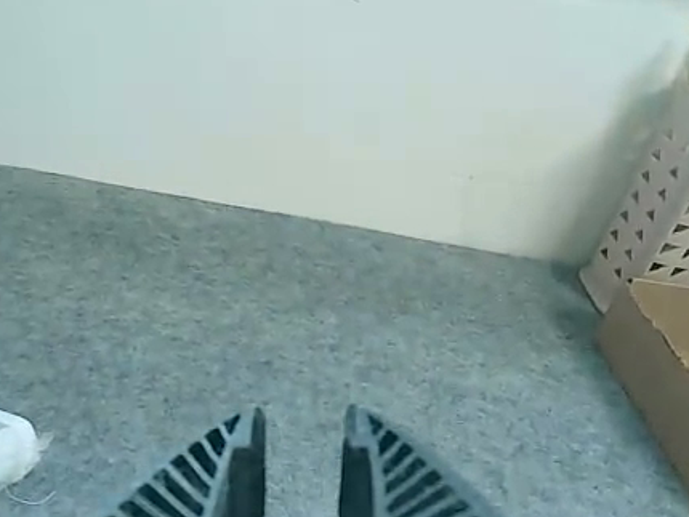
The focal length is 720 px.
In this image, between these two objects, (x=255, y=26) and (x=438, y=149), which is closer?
(x=255, y=26)

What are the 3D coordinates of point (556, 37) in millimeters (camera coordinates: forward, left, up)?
(480, -137, 143)

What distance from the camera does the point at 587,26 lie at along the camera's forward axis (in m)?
0.477

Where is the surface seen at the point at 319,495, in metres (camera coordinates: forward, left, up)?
(0.322, 0.011, -0.107)

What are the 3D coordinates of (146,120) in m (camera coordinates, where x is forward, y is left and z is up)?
(0.479, 0.131, 0.091)

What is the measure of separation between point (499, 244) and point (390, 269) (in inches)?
4.26

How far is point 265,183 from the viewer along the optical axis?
0.513m

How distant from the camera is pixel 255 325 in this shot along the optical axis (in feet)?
1.346

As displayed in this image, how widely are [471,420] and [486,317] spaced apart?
0.105 meters

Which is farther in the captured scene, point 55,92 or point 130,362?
point 55,92

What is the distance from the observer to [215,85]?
1.551ft

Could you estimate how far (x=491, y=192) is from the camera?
536 mm

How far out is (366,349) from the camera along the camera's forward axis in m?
0.419

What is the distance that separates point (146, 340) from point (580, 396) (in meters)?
0.257

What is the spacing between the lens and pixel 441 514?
0.320 feet

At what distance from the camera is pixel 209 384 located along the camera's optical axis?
0.361 metres

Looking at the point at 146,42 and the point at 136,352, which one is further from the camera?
the point at 146,42

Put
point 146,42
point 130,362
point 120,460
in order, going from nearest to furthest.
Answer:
point 120,460
point 130,362
point 146,42

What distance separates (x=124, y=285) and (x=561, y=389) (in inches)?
10.46

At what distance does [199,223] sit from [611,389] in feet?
0.936

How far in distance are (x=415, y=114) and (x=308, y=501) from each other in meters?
0.282

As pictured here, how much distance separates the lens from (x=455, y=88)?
0.491 meters

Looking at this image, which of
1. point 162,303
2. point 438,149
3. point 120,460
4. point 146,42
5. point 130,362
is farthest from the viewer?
point 438,149
